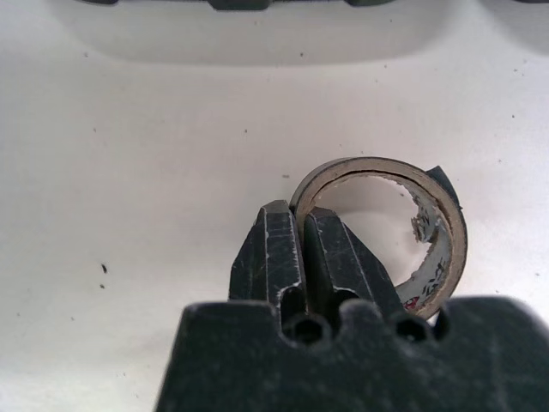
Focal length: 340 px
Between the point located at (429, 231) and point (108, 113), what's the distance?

That's roughly 11.1 cm.

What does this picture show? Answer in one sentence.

A black robot gripper reaches down to a ring-shaped roll, which looks like a nearly used-up tape roll, lying on a white surface with small dark specks.

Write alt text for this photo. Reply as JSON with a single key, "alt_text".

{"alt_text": "Black gripper fingers at the edge of a worn cardboard ring on a speckled white surface"}

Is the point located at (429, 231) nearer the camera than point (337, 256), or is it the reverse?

That's point (337, 256).

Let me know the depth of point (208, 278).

The depth is 10.5 cm.

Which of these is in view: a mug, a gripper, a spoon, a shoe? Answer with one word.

Gripper

